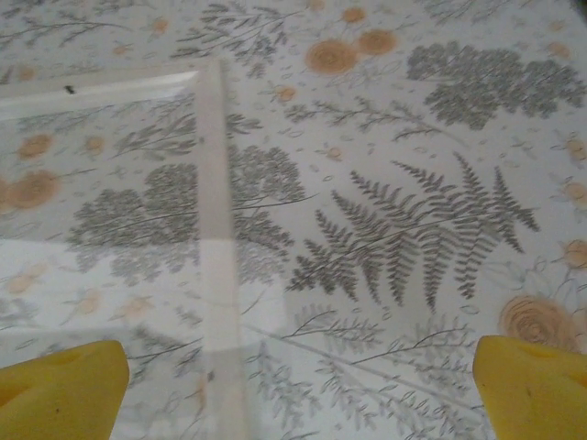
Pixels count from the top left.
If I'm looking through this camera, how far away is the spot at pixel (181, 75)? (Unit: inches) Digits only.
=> 10.6
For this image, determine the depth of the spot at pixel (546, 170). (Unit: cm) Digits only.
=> 23.5
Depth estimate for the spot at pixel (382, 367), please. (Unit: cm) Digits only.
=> 18.9
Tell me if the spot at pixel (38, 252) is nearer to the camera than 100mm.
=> No.
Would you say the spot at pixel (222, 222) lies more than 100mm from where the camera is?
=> Yes.
